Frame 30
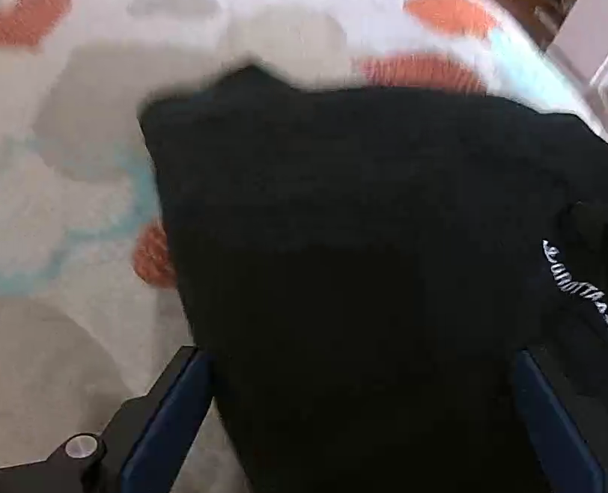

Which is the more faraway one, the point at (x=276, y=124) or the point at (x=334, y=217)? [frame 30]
the point at (x=276, y=124)

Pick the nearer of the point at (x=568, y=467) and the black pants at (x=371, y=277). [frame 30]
the point at (x=568, y=467)

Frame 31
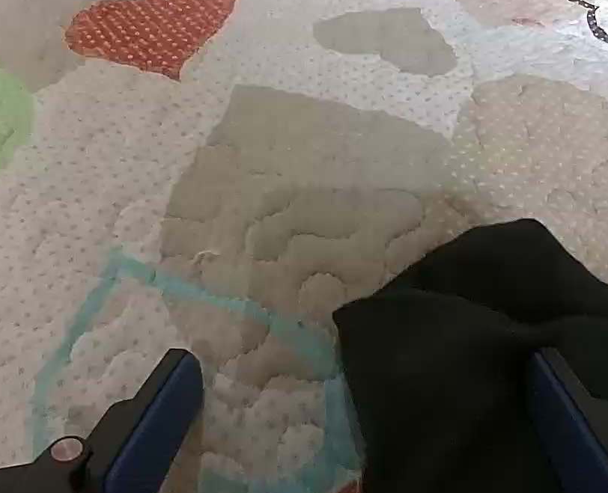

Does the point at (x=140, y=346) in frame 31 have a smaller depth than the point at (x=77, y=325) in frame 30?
yep

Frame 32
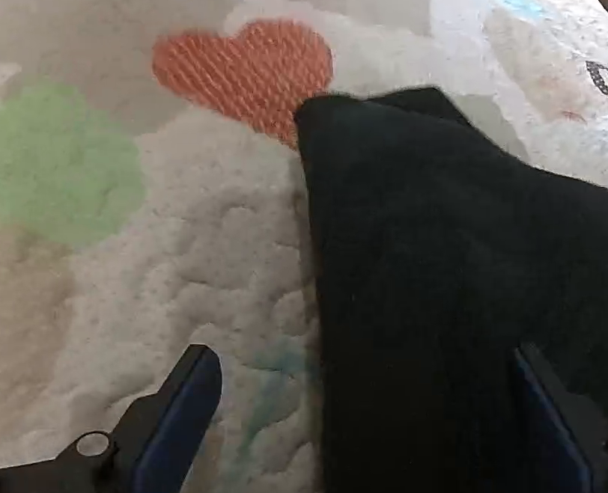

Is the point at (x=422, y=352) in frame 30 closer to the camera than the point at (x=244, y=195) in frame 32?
yep

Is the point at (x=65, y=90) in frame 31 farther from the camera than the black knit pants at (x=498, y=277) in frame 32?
yep

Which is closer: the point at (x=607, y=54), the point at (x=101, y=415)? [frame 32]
the point at (x=101, y=415)

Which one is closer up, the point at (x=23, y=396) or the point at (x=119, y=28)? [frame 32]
the point at (x=23, y=396)

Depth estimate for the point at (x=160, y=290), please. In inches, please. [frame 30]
6.6 inches

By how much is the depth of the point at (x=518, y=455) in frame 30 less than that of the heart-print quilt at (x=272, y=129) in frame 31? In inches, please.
2.5 inches

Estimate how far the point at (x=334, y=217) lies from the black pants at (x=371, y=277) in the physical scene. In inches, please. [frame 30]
0.9 inches

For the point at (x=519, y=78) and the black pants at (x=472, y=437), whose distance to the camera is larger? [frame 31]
the point at (x=519, y=78)

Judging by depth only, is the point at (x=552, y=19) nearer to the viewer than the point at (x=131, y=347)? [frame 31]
nope

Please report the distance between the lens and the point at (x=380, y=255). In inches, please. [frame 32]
5.8 inches

